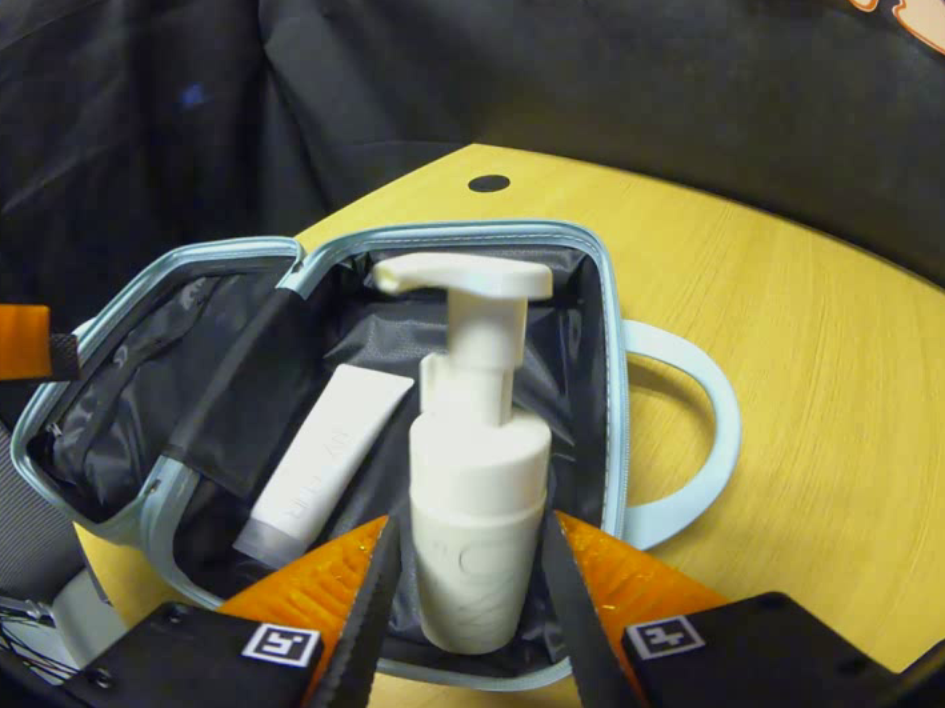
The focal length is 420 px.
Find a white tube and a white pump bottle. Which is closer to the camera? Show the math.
White tube: at (323, 459), depth: about 22.1 cm
White pump bottle: at (479, 474), depth: about 10.4 cm
Depths: 10.4 < 22.1
Answer: white pump bottle
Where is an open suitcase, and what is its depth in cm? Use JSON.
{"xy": [611, 379], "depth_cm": 21.1}
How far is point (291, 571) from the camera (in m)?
0.10
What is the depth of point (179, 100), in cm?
46.7
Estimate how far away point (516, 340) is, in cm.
10.7
